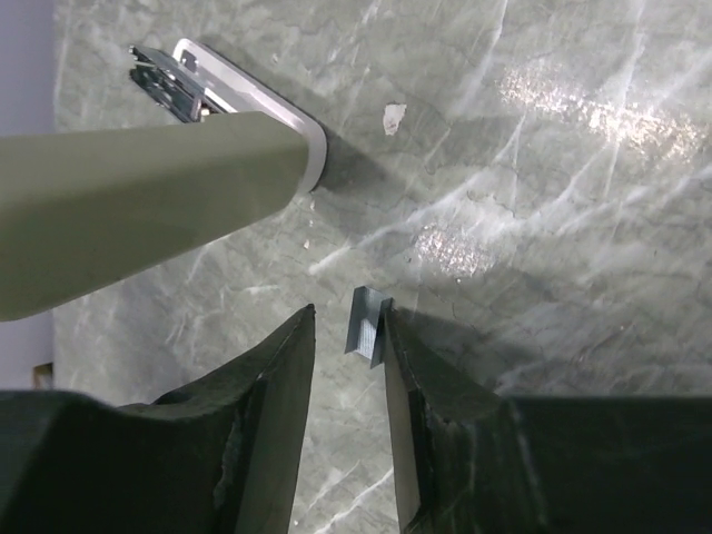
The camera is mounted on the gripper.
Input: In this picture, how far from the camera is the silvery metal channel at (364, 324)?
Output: 0.162m
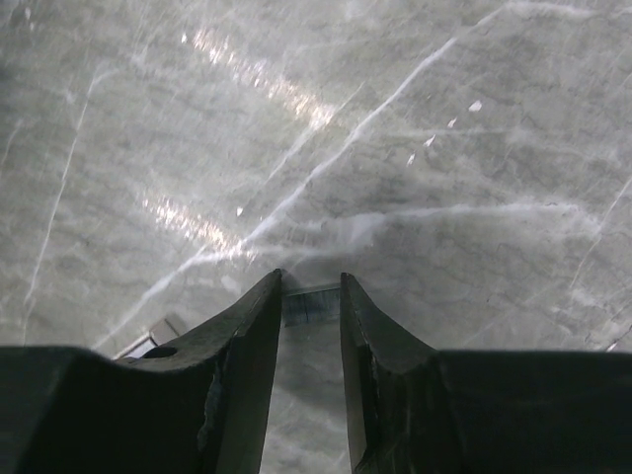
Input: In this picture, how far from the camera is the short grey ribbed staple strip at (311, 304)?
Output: 0.154m
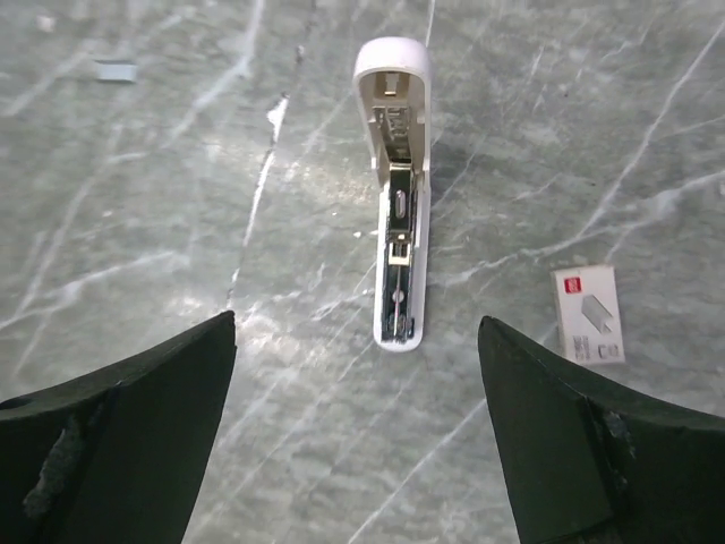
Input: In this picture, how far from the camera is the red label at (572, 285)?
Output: 0.244m
